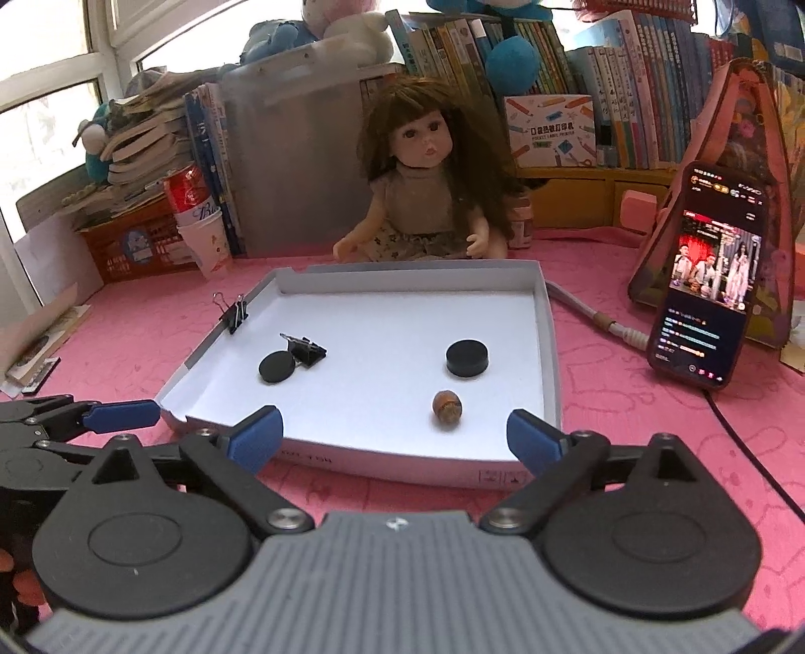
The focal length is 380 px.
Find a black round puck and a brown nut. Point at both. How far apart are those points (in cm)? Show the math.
Black round puck: pixel (468, 357), depth ≈ 28.9 cm
Brown nut: pixel (446, 403), depth ≈ 24.7 cm
Difference across the image ≈ 3.5 cm
Depth difference = 28.9 - 24.7 = 4.2 cm
Distance = √(difference across the image² + depth difference²) = √(3.5² + 4.2²) = 5.5 cm
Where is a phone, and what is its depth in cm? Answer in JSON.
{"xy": [711, 271], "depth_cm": 20.8}
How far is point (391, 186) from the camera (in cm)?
42.7
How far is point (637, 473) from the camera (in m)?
0.07
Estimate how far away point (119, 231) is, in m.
0.60
